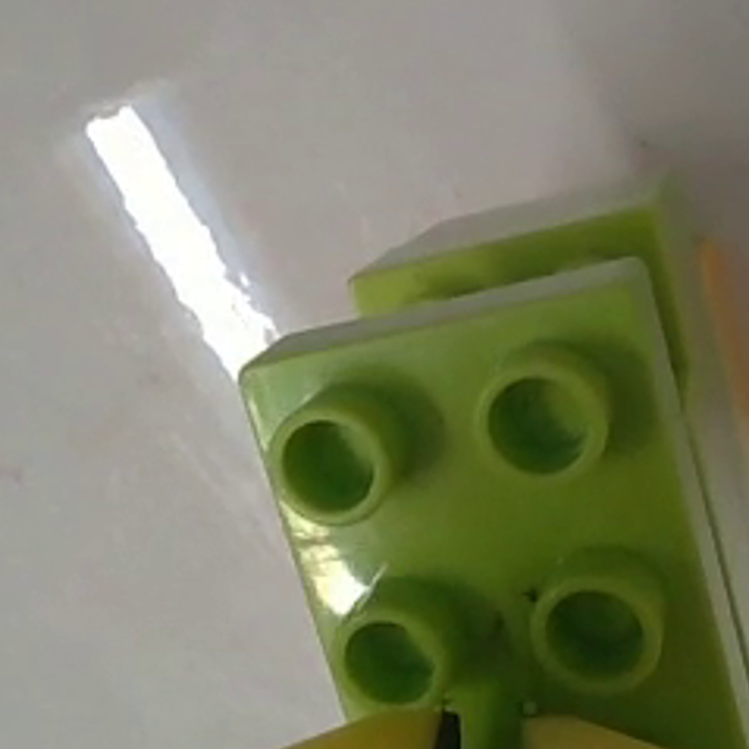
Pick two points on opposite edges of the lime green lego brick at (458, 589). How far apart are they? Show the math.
Actual span ≈ 3.1 cm
Endpoints: (318, 627), (706, 525)
Span in pixels = √((706 - 318)² + (627 - 525)²) = 401 px
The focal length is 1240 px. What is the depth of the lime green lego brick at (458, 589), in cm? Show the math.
Depth = focal length · actual span / span in pixels = 1240 · 3.1 / 401 = 9.6 cm
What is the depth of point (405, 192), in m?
0.200
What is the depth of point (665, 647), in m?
0.092
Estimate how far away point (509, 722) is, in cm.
9.5
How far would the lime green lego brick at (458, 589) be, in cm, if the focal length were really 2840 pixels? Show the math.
Depth = focal length · actual span / span in pixels = 2840 · 3.1 / 401 = 22.0 cm
